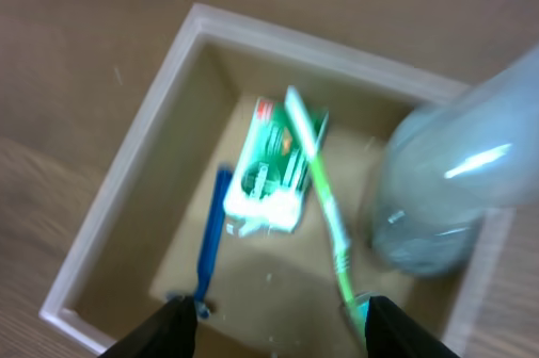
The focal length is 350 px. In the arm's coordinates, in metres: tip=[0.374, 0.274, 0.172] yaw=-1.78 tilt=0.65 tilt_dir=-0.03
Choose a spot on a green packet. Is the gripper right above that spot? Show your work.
Green packet: at (271, 180)
Spot straight below the gripper: (305, 284)
Offset right in the picture ≈ -0.022 m
Offset up in the picture ≈ 0.075 m
Picture right, in the arm's axes = (cos(yaw), sin(yaw)) = (cos(-1.78), sin(-1.78)) = (-0.208, -0.978)
Picture up, in the arm's axes = (-sin(yaw), cos(yaw)) = (0.978, -0.208)
Move = offset right × picture right + offset up × picture up = -0.022 × (-0.208, -0.978) + 0.075 × (0.978, -0.208) = (0.078, 0.006) m
Target = tip + move = (0.374, 0.274) + (0.078, 0.006) = (0.452, 0.280) m
Length of the move = √(0.078² + 0.006²) = 0.078 m
Lined up (within 0.02 m)? 0.078 ≥ 0.02, so no
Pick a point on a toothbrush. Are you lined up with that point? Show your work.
Toothbrush: at (295, 107)
Spot straight below the gripper: (305, 284)
Offset right in the picture ≈ -0.003 m
Offset up in the picture ≈ 0.125 m
Picture right, in the arm's axes = (cos(yaw), sin(yaw)) = (cos(-1.78), sin(-1.78)) = (-0.208, -0.978)
Picture up, in the arm's axes = (-sin(yaw), cos(yaw)) = (0.978, -0.208)
Move = offset right × picture right + offset up × picture up = -0.003 × (-0.208, -0.978) + 0.125 × (0.978, -0.208) = (0.123, -0.023) m
Target = tip + move = (0.374, 0.274) + (0.123, -0.023) = (0.497, 0.251) m
Length of the move = √(0.123² + (-0.023)²) = 0.125 m
Lined up (within 0.02 m)? 0.125 ≥ 0.02, so no
